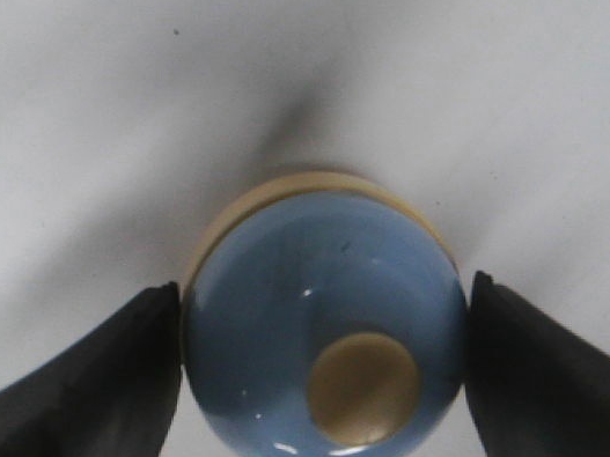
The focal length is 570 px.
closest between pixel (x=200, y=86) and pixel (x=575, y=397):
Pixel (x=575, y=397)
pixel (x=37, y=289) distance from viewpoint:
6 inches
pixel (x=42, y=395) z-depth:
3 inches
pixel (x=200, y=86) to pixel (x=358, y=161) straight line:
2 inches
